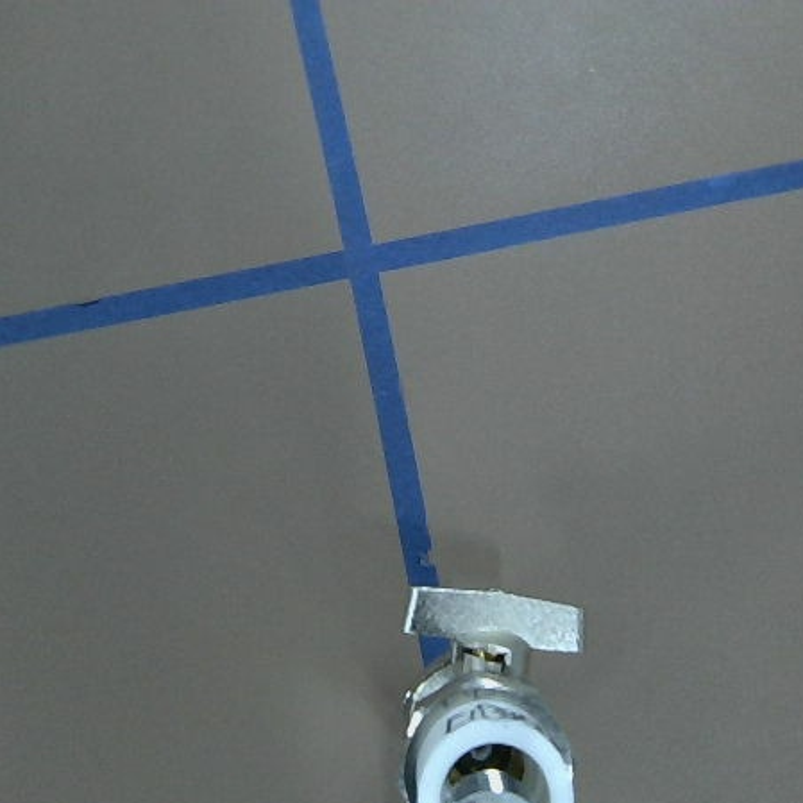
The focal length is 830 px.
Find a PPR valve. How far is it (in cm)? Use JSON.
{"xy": [489, 750], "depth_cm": 17.8}
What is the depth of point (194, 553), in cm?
27.2
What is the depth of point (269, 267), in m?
0.280
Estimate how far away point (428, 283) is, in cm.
28.0
